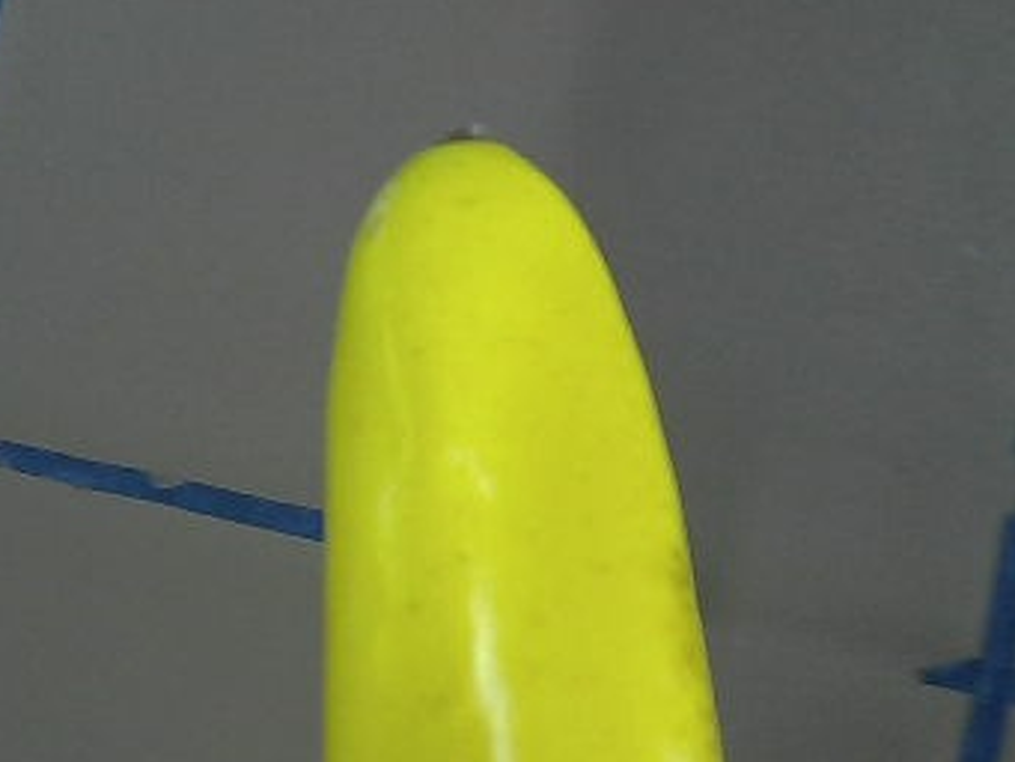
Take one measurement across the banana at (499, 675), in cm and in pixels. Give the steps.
Actual size ≈ 3.6 cm
Opposite edges: (325, 687), (705, 662)
Size in pixels = √((705 − 325)² + (687 − 662)²) = 381 px
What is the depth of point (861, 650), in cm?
38.1
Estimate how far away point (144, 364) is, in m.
0.483
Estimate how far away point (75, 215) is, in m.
0.506
